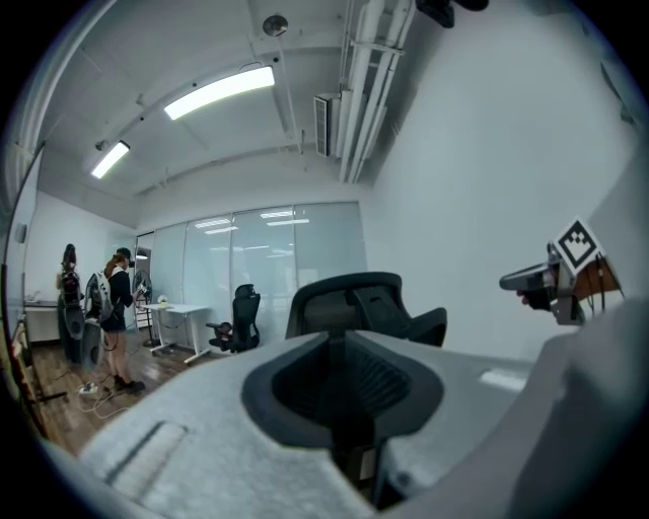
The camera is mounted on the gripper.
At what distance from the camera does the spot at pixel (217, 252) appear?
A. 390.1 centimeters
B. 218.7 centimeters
B. 218.7 centimeters
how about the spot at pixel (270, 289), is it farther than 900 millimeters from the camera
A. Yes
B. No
A. Yes
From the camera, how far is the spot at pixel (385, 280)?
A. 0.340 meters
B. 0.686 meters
A. 0.340 meters
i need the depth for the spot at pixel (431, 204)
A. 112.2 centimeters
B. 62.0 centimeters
A. 112.2 centimeters
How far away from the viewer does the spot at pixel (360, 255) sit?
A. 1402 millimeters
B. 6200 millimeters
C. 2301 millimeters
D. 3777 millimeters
C. 2301 millimeters
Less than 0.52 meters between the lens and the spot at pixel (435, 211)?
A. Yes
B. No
B. No
